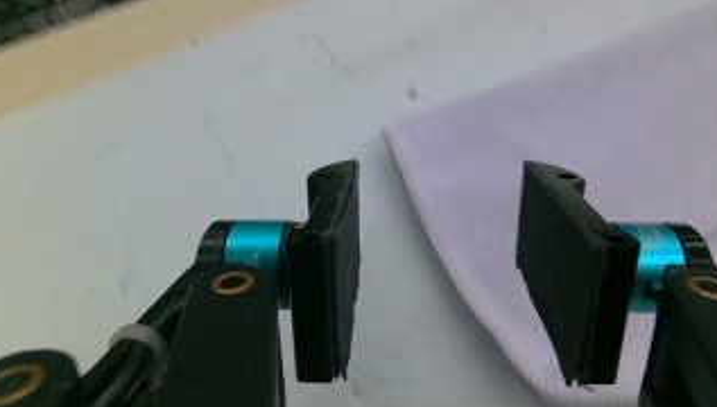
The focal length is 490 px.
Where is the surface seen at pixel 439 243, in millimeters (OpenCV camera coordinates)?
(33, 16, 199)

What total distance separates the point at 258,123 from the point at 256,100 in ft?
0.05

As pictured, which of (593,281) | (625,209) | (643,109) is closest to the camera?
(593,281)

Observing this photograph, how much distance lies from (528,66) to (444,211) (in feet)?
0.31

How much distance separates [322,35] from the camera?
261 mm

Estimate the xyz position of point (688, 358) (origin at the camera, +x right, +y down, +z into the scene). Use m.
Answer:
(0.042, 0.020, 0.061)

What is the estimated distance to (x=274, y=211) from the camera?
0.21 metres

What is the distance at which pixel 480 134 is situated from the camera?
0.730 ft

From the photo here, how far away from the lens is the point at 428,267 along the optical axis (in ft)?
0.64

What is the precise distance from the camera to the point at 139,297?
199mm

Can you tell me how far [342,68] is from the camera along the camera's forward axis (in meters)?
0.25

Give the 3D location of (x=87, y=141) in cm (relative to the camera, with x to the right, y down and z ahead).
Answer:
(-12.7, -2.9, 23.8)

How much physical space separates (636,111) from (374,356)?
166mm

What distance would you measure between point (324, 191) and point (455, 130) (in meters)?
0.14

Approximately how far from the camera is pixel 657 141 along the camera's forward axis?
21.3cm

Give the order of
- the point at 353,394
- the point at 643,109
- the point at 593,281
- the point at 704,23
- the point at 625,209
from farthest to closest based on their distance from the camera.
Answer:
1. the point at 704,23
2. the point at 643,109
3. the point at 625,209
4. the point at 353,394
5. the point at 593,281

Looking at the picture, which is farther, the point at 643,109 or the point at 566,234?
the point at 643,109

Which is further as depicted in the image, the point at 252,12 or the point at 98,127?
the point at 252,12

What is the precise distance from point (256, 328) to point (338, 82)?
196mm

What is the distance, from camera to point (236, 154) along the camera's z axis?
227 mm

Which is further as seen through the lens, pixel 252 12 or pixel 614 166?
pixel 252 12

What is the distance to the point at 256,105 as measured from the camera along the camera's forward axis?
0.24m

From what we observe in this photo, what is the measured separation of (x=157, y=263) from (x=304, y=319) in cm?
14.6
